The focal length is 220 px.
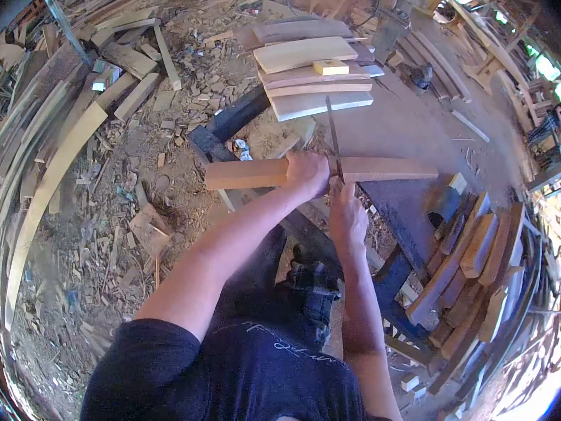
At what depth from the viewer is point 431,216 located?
0.437 m

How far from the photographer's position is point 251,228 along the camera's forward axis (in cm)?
30.8

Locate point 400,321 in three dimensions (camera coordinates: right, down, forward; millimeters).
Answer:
(272, 249, 394)

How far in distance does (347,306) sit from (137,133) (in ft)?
5.118

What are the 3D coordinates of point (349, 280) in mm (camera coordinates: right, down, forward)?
(118, 119, 351)

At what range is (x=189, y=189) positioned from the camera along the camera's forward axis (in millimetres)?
1134

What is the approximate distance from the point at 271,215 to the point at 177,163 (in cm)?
106.3

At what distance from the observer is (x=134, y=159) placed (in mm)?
1155

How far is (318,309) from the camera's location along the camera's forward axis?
0.511m

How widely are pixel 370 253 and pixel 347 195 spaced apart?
781mm

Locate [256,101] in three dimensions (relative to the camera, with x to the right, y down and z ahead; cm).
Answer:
(-6.5, -30.0, 55.3)

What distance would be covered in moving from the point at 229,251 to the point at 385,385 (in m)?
0.341

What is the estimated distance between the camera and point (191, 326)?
0.592ft

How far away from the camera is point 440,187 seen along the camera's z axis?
1.508 feet

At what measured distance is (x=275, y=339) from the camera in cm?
24.0

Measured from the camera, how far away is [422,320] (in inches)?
14.45

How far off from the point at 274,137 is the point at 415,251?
0.990 m

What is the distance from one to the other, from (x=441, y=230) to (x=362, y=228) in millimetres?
247
